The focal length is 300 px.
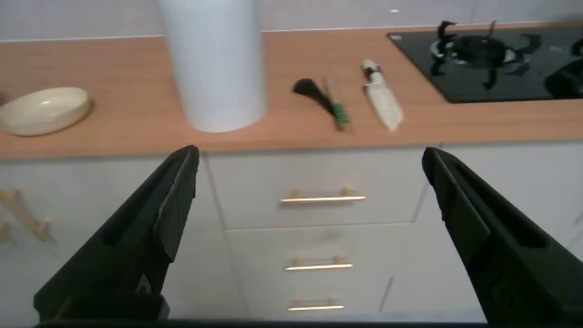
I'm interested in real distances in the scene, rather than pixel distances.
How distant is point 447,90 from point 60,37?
1.079 metres

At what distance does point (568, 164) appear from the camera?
0.500m

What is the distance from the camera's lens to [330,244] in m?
0.662

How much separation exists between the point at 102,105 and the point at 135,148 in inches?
6.23

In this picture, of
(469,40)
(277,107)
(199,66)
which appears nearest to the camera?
(199,66)

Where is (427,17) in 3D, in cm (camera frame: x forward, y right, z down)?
(88.0, 40.9, -43.0)

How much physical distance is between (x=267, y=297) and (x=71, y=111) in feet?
2.146

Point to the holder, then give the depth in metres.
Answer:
[214,64], 0.395 metres

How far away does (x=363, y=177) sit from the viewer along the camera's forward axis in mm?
523

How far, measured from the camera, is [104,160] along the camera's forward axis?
0.480 metres

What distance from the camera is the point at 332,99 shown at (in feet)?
1.695

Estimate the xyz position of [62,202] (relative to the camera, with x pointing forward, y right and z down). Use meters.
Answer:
(0.552, -0.423, 0.075)

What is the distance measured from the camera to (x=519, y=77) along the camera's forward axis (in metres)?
0.595

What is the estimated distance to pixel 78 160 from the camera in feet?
1.576

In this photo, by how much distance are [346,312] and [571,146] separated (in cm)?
69.5

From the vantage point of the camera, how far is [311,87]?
538 millimetres

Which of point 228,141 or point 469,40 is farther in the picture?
point 469,40
